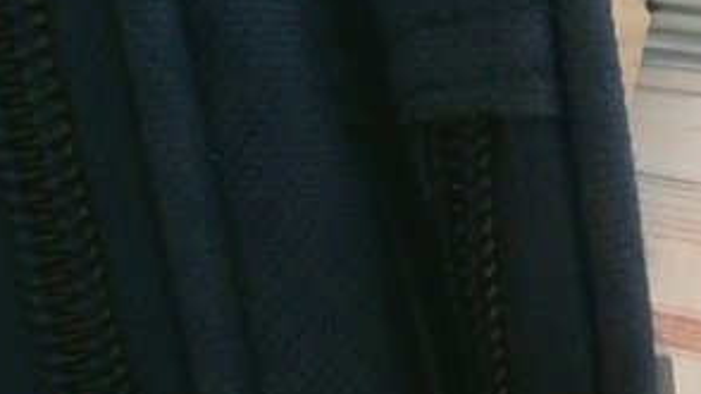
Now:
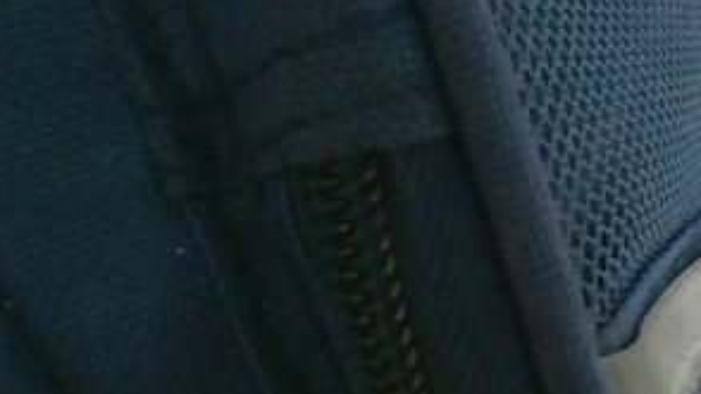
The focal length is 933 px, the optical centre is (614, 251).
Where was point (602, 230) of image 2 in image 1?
moved
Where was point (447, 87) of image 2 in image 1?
moved
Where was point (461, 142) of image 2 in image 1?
moved
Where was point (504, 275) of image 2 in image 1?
moved
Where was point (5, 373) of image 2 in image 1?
moved
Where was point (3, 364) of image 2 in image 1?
moved
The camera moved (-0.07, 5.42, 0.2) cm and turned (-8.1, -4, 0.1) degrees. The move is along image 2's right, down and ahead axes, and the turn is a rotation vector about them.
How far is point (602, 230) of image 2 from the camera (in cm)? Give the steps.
Same point in image 1: it moved, so can't triangulate
Estimated depth ≈ 7.6 cm
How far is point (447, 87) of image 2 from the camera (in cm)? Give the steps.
Same point in image 1: it moved, so can't triangulate
Estimated depth ≈ 6.2 cm
